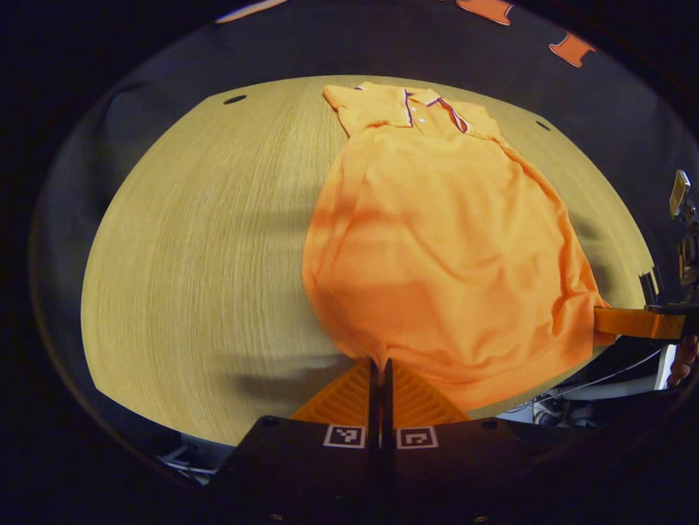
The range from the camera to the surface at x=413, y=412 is 0.080m.
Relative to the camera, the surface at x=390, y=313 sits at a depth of 0.159m.
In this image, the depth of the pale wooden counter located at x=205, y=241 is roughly 0.192m.
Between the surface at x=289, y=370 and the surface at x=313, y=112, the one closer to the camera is the surface at x=289, y=370.
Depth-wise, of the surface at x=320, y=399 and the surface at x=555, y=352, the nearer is the surface at x=320, y=399.
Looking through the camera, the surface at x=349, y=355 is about 0.152m away.
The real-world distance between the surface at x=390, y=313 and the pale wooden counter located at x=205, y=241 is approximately 0.182m.
